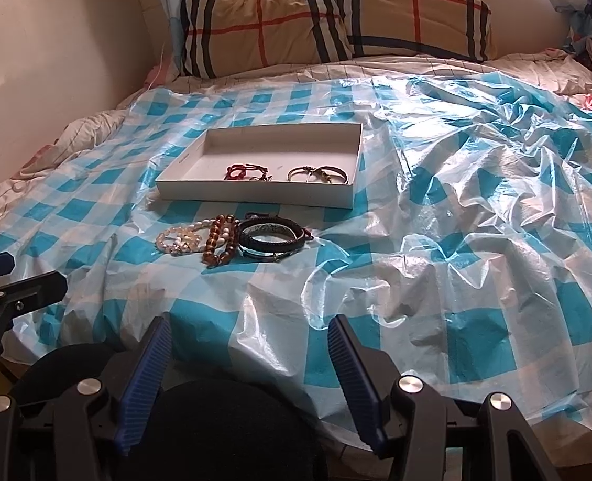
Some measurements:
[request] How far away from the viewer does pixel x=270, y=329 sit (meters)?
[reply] It's 0.232 meters away.
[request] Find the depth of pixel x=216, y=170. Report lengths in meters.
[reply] Roughly 0.507 meters.
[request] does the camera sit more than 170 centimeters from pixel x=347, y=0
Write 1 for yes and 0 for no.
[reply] 0
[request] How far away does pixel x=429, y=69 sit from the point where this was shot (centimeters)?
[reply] It's roughly 79.4 centimeters from the lens.
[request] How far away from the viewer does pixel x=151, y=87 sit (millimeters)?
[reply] Close to 1060 millimeters.
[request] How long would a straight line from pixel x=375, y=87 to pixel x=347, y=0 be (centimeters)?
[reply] Somewhere around 47.7 centimeters.
